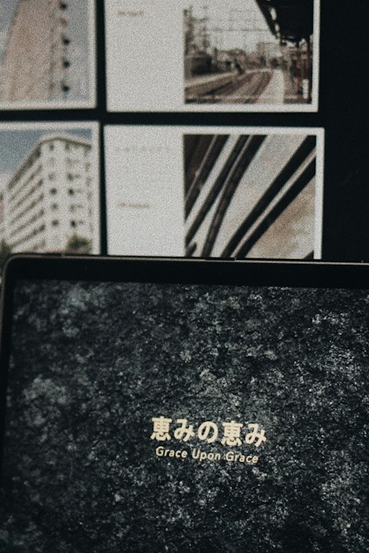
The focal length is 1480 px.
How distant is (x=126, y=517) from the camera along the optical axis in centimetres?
123

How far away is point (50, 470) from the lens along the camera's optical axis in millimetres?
1265

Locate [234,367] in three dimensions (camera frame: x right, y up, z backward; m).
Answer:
(0.04, -0.07, -1.21)

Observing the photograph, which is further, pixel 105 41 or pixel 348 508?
pixel 105 41

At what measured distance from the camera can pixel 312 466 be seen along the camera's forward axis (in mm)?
1175

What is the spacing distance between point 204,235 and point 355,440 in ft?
1.00

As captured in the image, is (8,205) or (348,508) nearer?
(348,508)

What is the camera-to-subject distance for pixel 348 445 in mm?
1164

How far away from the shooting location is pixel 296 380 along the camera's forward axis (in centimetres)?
119

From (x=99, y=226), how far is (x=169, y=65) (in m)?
0.17

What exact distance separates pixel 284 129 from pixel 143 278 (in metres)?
0.20

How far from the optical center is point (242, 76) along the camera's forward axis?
4.46ft

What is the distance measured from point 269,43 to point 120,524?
449mm

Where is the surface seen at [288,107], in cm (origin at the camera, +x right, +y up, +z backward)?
(9, 15, -134)

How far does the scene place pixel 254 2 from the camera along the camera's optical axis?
4.41ft

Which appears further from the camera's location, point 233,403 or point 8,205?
point 8,205

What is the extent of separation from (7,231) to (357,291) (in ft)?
1.43

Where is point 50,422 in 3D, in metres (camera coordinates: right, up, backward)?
(-0.11, -0.13, -1.27)

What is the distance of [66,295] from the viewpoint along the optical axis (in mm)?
1287

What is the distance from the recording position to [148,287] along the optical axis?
1257 mm

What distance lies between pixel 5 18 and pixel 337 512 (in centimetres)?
60
